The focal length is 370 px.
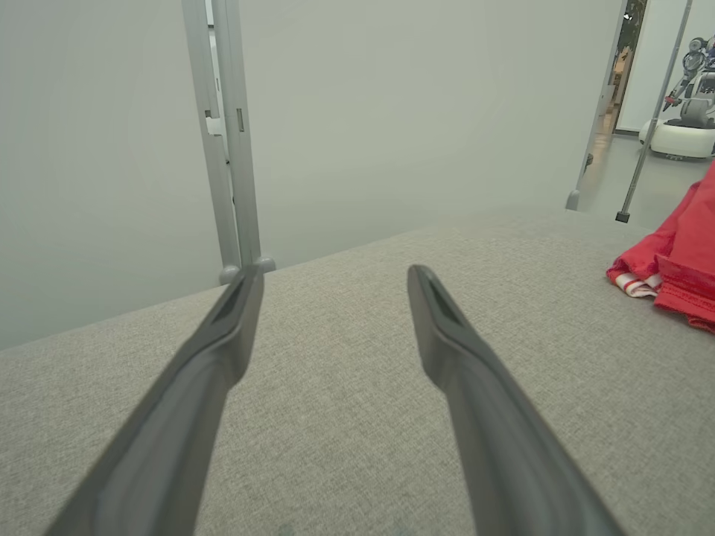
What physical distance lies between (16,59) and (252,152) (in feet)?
1.043

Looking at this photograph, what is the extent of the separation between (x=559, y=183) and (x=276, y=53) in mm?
1022

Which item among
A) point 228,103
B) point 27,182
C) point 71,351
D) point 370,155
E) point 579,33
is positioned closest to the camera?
point 71,351

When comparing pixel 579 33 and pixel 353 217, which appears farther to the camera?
pixel 579 33

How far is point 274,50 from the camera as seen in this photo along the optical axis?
539mm

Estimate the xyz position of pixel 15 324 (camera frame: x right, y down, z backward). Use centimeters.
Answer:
(-48.6, 8.3, -45.5)

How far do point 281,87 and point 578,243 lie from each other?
48.0 cm

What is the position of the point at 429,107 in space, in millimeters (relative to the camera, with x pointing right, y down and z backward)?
(151, -339, -768)

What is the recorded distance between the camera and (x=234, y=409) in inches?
7.86

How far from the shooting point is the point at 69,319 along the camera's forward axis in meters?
0.497

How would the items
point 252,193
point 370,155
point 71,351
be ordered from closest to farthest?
point 71,351, point 252,193, point 370,155

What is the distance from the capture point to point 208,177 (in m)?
0.550

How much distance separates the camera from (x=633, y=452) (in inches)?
7.74

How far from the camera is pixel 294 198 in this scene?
66.1 cm

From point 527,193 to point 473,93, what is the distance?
416mm

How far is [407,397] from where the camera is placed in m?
0.215

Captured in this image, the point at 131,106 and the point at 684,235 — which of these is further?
the point at 131,106

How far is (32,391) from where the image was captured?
20.5cm

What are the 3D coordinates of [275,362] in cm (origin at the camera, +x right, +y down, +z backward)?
(-5.4, 6.3, -23.5)

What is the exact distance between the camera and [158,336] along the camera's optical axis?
258 mm

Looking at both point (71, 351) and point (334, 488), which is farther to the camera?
point (71, 351)

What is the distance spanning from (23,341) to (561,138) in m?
1.351

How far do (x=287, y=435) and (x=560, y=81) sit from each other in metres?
1.161
